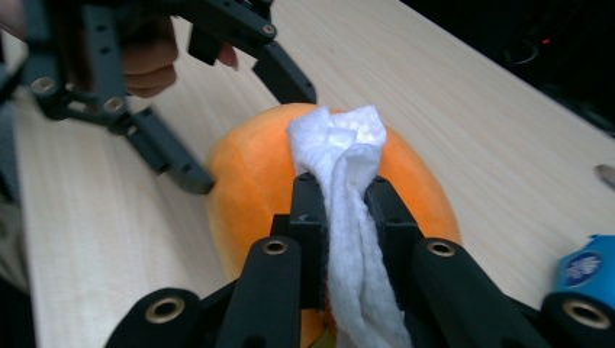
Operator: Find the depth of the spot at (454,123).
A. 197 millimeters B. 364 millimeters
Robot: B.
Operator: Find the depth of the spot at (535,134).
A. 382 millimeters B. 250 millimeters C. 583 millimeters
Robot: A.
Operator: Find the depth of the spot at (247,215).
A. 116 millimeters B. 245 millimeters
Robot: A.
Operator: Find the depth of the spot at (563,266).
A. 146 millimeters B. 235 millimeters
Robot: B.
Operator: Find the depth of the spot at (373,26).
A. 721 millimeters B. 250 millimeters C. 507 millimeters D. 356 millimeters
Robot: C.
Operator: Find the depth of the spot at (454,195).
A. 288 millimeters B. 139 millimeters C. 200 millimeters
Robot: A.
